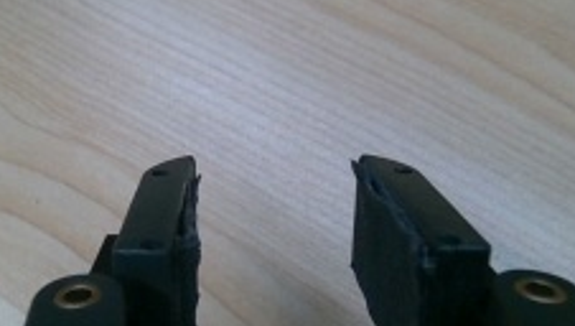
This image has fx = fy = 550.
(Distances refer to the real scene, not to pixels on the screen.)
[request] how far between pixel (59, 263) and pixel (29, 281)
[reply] ~0.3 inches.
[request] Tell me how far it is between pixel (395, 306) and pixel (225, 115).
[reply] ~3.3 inches.
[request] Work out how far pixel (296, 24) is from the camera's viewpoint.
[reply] ~6.6 inches.
